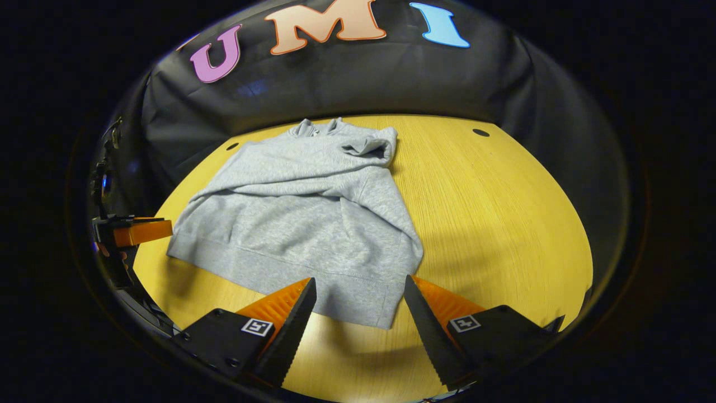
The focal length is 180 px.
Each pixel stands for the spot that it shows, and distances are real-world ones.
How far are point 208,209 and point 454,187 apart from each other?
0.42 meters

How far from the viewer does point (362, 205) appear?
222mm

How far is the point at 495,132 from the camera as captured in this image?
1.359 feet

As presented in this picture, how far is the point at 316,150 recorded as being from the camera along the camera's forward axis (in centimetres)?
31.8

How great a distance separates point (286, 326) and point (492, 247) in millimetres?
225

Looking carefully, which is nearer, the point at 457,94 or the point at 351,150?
the point at 351,150

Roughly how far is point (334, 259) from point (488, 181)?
0.28 metres

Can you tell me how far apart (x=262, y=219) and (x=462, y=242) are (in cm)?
25.8

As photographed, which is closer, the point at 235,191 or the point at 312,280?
the point at 312,280

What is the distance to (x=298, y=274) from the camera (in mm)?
172

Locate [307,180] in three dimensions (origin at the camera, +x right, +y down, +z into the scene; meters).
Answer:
(-0.074, -0.044, 0.257)

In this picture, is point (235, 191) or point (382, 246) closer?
point (382, 246)

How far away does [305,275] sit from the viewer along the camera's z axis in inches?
6.75

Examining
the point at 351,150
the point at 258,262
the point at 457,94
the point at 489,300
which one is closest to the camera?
the point at 489,300

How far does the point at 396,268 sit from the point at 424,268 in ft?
0.10

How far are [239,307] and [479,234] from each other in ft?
1.00

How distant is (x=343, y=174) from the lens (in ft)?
0.83

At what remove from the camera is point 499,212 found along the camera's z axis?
0.20 m

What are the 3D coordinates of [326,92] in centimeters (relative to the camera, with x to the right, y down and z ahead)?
(-9.7, -40.5, 45.3)

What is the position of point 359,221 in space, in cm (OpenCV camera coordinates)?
(0.2, 2.0, 20.6)

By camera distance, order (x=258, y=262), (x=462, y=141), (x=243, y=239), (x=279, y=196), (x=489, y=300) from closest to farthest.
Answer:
(x=489, y=300), (x=258, y=262), (x=243, y=239), (x=279, y=196), (x=462, y=141)

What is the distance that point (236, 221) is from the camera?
0.740 feet

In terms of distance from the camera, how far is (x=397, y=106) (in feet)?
1.59
